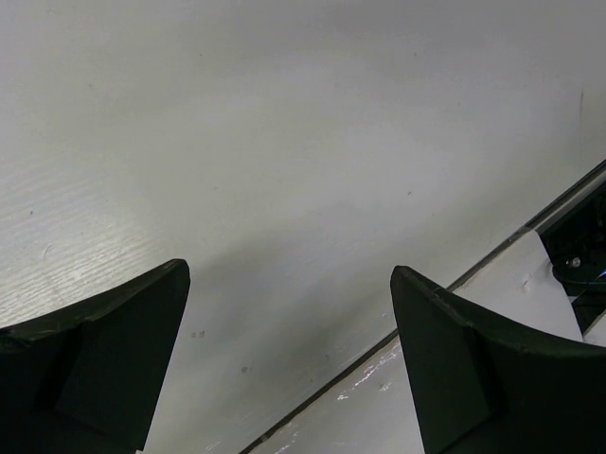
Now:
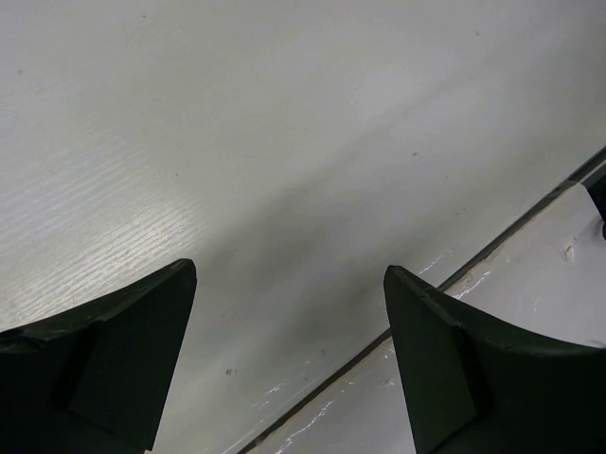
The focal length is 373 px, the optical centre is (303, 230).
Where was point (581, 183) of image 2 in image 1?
[535, 229]
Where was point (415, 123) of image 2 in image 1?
[410, 167]
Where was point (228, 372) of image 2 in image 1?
[243, 369]
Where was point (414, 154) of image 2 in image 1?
[408, 192]
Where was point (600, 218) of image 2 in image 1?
[549, 261]
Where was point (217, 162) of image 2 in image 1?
[249, 180]
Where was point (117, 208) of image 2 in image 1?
[159, 210]
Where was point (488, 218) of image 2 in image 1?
[464, 252]
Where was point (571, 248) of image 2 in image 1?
[527, 282]
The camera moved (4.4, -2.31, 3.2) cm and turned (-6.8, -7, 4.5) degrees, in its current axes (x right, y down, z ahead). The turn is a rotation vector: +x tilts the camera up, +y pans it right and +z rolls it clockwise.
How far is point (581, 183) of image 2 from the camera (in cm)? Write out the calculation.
Match in image 1: (535, 229)
Lens distortion: small
Without the rotation = (535, 229) rotated by (6.8, 7, -4.5) degrees = (604, 160)
Disparity in x = 604 − 581 = 23 px
Pixels from centre = 604 − 303 = 301 px
Depth = (focal length × move right − pixels from centre × move ahead) / disparity = (373 × 4.4 − 301 × 3.2) / 23 = (1641.2 − 963.2) / 23 = 678 / 23 = 29.5 cm
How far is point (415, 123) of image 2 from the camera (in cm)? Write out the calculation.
Match in image 1: (410, 167)
Lens distortion: small
Without the rotation = (410, 167) rotated by (6.8, 7, -4.5) degrees = (458, 106)
Disparity in x = 458 − 415 = 43 px
Pixels from centre = 458 − 303 = 155 px
Depth = (focal length × move right − pixels from centre × move ahead) / disparity = (373 × 4.4 − 155 × 3.2) / 43 = (1641.2 − 496) / 43 = 1145.2 / 43 = 26.6 cm
